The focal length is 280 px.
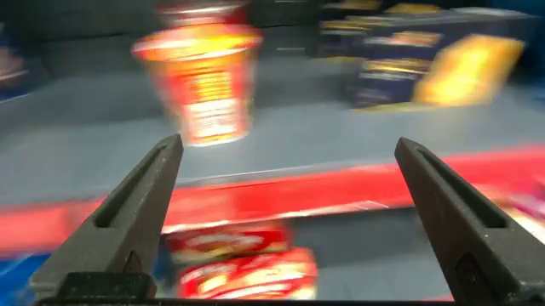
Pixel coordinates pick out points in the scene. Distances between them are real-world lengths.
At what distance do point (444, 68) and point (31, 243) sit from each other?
18.98 inches

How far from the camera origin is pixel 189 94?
27.8 centimetres

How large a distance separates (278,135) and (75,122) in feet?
0.874

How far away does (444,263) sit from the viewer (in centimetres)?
9.1

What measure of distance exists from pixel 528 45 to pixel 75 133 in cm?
62.1

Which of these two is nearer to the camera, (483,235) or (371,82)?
(483,235)

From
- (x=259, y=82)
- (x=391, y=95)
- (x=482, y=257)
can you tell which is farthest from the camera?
(x=259, y=82)

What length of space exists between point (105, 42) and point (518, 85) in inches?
24.46

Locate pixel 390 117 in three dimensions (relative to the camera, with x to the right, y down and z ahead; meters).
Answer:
(0.147, -0.042, 0.349)

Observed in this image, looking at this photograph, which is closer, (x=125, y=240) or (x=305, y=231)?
(x=125, y=240)

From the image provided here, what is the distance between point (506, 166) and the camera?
29.6 centimetres

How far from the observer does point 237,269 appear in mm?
520

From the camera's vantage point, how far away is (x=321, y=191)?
0.283 m

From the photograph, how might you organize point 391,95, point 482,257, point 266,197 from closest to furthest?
point 482,257 < point 266,197 < point 391,95

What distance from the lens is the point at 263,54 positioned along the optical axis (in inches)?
20.35

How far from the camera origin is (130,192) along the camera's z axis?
9.1cm

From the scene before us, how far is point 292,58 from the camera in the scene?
1.666 ft

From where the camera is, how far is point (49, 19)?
430 millimetres

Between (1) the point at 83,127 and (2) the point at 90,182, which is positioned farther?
(1) the point at 83,127

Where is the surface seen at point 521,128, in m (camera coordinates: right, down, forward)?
(0.289, -0.026, 0.326)

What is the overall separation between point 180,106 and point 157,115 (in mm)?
104

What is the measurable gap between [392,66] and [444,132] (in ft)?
0.315

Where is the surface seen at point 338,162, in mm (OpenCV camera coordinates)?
(69, 12, 290)
